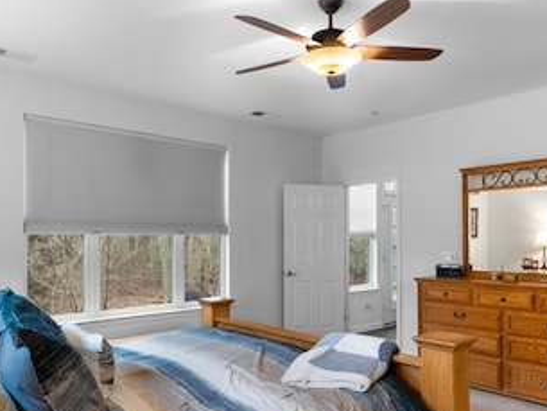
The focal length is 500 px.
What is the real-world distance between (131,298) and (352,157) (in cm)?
291

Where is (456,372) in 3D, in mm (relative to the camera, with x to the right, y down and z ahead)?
(675, 618, 1769)

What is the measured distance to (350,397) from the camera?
172cm

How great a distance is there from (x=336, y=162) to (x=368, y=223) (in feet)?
4.51

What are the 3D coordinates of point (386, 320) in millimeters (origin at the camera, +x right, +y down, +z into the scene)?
(1614, 1652, 6919)

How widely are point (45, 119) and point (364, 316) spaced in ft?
15.1

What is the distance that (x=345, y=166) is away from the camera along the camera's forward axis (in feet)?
19.1

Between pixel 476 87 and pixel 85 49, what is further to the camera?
pixel 476 87

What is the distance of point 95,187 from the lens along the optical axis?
4225 millimetres

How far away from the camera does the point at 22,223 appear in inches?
149

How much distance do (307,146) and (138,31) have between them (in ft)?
9.97

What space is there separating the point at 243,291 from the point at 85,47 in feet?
8.90

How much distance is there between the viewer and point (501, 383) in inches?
151

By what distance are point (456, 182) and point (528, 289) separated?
1.35 m

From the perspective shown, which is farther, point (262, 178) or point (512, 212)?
point (262, 178)

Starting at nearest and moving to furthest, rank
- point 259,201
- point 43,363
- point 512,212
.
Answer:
1. point 43,363
2. point 512,212
3. point 259,201

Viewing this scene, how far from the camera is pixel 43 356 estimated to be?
1311 mm

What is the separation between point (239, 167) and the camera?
5.15m

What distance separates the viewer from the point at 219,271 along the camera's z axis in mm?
5020

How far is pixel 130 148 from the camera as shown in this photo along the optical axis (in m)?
4.44

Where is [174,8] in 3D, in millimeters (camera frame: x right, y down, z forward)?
(-534, -1060, 2813)

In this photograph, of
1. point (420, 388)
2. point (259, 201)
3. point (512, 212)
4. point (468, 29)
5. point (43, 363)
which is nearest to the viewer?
point (43, 363)

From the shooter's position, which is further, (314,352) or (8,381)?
(314,352)
